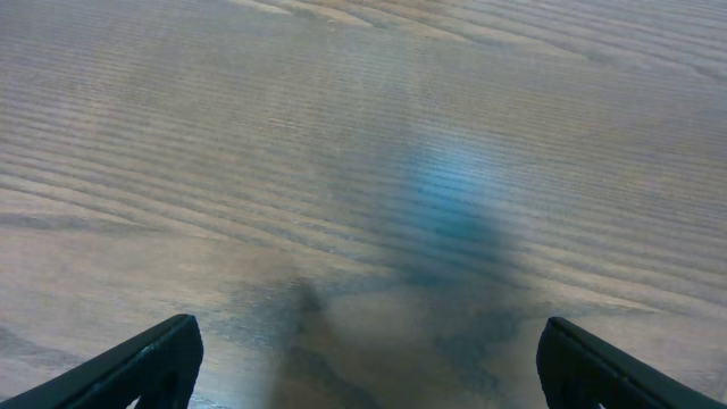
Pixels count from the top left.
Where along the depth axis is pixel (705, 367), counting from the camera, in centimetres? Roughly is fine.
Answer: 17 centimetres
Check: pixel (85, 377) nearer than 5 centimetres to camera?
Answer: no
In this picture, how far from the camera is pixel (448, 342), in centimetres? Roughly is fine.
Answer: 17 centimetres
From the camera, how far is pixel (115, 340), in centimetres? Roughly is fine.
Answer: 16 centimetres
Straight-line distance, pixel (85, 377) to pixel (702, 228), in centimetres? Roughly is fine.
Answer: 28 centimetres
